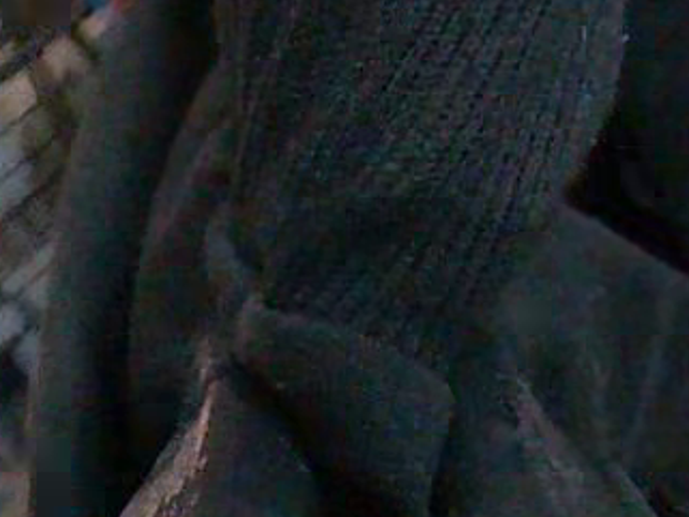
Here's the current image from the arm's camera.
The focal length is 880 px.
Q1. Estimate the camera's range to the point at (x=357, y=224).
A1. approximately 6.7 cm

Q2. How far from the camera would you say the point at (x=258, y=230) is?
A2. approximately 7.0 cm

Q3. Is it more than 3 cm from the camera to the point at (x=428, y=256)? (yes/no)
A3. yes

